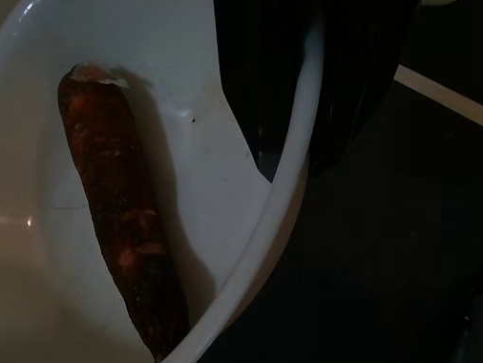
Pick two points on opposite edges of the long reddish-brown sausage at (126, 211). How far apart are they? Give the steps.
True span: about 2.1 cm
Edge pixels: (93, 221), (156, 203)
Apparent span = sqrt((156 - 93)^2 + (221 - 203)^2) = 66 px
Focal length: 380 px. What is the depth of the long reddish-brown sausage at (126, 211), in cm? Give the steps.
Distance = focal length * true span / apparent span = 380 * 2.1 / 66 = 12.1 cm
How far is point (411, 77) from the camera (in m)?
0.445
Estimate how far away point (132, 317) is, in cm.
11.3
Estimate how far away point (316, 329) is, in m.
0.402
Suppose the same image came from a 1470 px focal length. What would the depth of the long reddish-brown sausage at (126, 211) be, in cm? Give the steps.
Distance = focal length * true span / apparent span = 1470 * 2.1 / 66 = 46.8 cm
